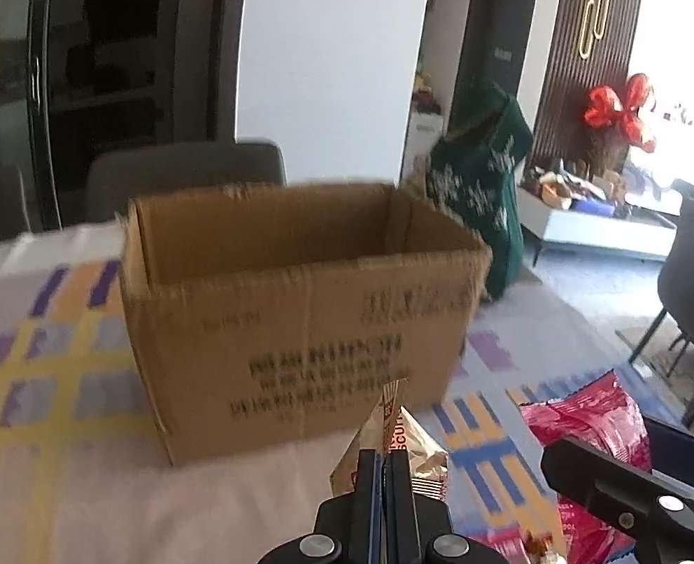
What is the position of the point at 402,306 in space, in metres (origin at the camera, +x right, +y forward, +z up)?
(0.035, 0.268, -0.015)

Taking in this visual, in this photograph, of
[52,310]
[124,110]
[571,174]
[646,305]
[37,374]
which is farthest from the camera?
[124,110]

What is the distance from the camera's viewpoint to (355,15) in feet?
4.03

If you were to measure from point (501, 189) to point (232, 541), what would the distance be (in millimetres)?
432

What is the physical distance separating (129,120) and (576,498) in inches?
137.97

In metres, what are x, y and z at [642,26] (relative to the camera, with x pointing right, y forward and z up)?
(1.863, 1.990, 1.822)

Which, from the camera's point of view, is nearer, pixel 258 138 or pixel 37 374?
pixel 37 374

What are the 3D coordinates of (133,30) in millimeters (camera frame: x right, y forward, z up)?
(-1704, 2695, 2064)

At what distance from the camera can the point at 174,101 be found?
4.723ft

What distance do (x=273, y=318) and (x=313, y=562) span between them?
174mm

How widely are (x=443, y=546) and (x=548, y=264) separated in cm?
266.4

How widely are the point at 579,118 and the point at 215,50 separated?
85.48 inches

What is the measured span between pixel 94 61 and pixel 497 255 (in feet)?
12.02

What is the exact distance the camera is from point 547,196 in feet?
7.21

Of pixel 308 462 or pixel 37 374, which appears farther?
pixel 37 374

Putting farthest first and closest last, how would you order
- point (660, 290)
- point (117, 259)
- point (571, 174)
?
1. point (571, 174)
2. point (660, 290)
3. point (117, 259)

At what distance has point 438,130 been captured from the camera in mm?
3499

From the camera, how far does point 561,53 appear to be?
2.08 m

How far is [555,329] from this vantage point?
47.0cm

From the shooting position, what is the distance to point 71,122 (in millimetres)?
2700

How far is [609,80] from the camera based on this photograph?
216.7cm

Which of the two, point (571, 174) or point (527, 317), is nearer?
point (527, 317)

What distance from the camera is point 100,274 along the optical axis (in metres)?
0.51
